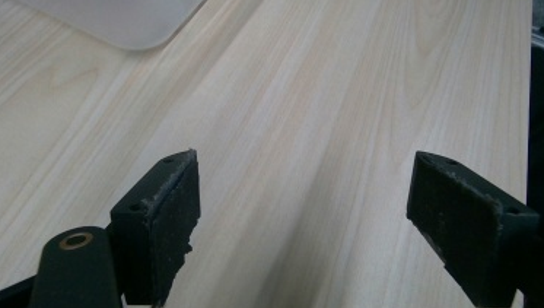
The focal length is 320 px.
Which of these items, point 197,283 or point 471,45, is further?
point 471,45

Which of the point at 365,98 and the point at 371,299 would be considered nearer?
the point at 371,299

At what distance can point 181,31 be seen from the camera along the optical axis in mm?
189

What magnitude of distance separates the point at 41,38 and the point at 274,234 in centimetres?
16.9

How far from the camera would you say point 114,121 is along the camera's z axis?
0.526ft

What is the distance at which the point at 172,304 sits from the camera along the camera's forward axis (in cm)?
12.9

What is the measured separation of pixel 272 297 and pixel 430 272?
73mm

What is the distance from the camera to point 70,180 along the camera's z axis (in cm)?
14.6

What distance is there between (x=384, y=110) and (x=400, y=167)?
34 mm

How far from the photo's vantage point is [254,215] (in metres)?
0.146

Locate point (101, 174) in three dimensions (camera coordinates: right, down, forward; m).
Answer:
(-0.079, 0.010, 0.148)

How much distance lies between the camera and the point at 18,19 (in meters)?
0.182

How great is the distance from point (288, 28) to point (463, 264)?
0.169 meters

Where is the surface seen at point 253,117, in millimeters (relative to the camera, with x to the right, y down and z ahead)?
(-10, -19, 168)

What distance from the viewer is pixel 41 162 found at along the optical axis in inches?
5.85

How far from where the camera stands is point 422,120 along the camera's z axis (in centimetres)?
17.6
